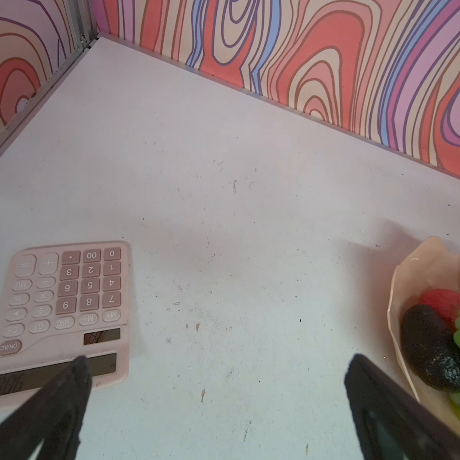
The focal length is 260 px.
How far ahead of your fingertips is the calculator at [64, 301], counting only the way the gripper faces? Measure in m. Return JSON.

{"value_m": 0.142}

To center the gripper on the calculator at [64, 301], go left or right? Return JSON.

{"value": "left"}

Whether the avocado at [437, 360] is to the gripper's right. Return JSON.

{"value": true}

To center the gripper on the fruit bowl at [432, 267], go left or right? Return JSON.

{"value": "right"}

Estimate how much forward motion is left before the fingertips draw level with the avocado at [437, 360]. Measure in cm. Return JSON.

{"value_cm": 12.9}

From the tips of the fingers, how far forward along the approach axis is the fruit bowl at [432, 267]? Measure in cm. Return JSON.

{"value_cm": 23.7}

